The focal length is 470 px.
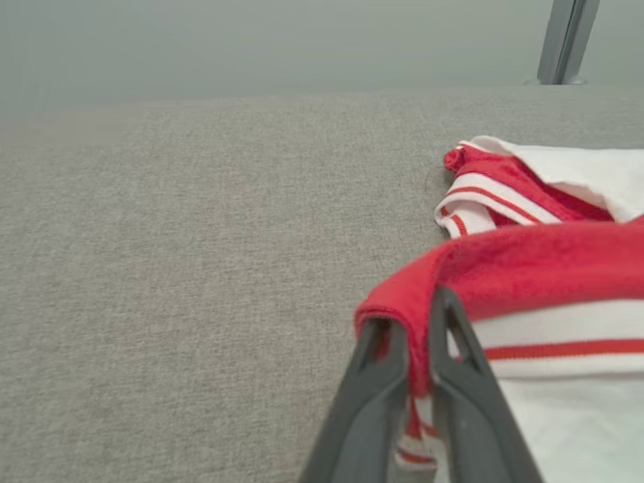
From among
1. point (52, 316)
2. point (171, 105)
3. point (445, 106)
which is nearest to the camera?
point (52, 316)

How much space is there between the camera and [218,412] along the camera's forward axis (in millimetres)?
163

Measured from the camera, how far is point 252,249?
8.68 inches

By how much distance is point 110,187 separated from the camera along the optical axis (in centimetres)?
27.3

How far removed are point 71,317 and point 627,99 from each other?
1.154 ft

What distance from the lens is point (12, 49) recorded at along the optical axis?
0.595 metres

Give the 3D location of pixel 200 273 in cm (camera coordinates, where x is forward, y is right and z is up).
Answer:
(21.3, -4.9, -1.4)

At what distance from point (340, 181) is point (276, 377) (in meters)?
0.119

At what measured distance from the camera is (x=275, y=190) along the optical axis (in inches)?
10.00

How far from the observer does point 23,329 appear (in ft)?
0.664

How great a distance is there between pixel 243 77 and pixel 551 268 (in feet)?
1.814

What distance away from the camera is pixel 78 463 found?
15.8 centimetres

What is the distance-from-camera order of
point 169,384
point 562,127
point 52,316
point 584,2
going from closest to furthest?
point 169,384, point 52,316, point 562,127, point 584,2

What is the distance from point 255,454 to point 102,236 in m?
0.136

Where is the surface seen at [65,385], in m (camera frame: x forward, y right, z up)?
(0.180, -0.086, -0.050)

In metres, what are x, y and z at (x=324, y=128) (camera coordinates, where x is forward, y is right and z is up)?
(0.304, 0.002, 0.069)

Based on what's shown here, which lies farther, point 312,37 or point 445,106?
point 312,37

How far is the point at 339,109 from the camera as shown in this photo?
327 mm

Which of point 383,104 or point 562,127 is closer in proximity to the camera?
point 562,127

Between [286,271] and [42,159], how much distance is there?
18.3cm

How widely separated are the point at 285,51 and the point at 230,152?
13.80 inches

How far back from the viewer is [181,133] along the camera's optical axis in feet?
1.036

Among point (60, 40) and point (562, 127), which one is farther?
point (60, 40)
